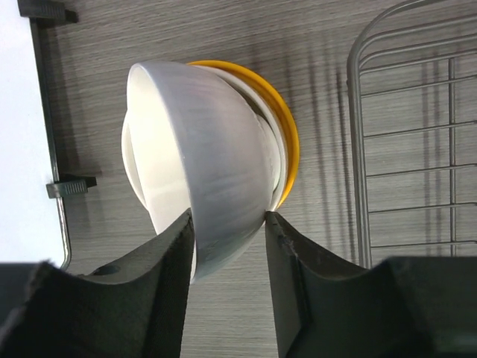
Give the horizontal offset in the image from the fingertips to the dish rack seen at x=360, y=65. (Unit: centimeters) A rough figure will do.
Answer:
right: 10 cm
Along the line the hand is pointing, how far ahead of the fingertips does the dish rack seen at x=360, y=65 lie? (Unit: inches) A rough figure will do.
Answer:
5 in
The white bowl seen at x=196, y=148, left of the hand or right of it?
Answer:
left
